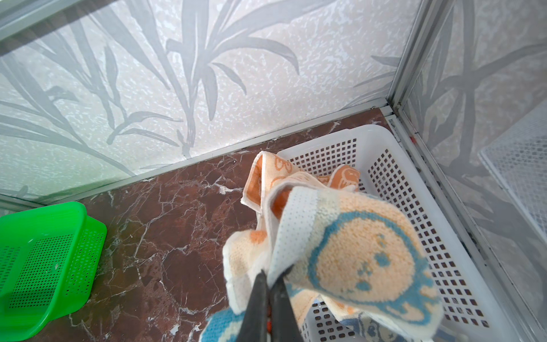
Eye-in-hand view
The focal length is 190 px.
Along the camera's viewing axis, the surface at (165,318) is 41 cm out.
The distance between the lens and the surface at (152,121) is 47 cm.
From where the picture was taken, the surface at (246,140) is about 57 cm away.
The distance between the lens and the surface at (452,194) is 41 cm.
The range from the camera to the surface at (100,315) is 46 cm.
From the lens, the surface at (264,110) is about 50 cm away.
